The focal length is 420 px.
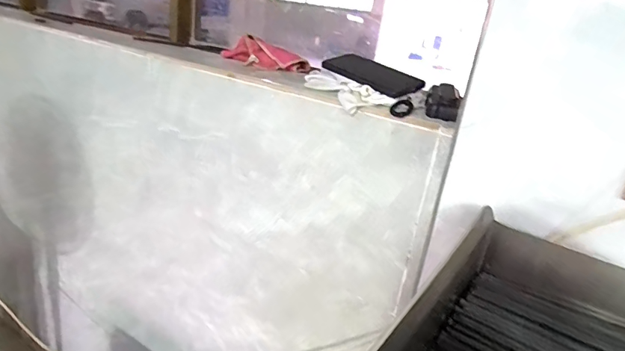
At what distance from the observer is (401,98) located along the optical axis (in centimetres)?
60.0

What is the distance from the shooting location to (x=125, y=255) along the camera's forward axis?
1.079 metres

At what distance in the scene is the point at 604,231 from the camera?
0.393 m

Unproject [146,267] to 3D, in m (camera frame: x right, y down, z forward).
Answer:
(-0.409, 0.228, 1.046)

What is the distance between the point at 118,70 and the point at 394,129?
25.50 inches

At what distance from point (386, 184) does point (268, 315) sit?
0.373 meters

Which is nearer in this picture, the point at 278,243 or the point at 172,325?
the point at 278,243

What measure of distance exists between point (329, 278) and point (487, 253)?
0.320m

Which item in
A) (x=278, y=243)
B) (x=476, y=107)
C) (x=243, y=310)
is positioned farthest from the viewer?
(x=243, y=310)

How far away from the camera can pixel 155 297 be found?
1.041m

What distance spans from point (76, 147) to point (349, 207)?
0.871 m

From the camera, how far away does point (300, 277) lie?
0.747m

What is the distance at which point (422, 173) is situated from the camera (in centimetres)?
58.2

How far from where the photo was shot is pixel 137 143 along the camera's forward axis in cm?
97.6

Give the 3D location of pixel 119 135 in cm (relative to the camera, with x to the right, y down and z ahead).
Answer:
(-45.4, -9.4, 99.8)

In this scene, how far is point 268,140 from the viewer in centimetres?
72.9

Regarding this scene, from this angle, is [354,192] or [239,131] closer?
[354,192]

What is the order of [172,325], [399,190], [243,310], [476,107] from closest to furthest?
[476,107], [399,190], [243,310], [172,325]

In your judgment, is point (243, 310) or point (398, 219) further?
point (243, 310)

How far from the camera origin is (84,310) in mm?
1191

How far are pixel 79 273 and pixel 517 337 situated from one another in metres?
1.210

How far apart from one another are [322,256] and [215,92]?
1.147 ft

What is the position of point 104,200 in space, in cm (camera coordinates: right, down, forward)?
(-56.1, 6.8, 114.2)
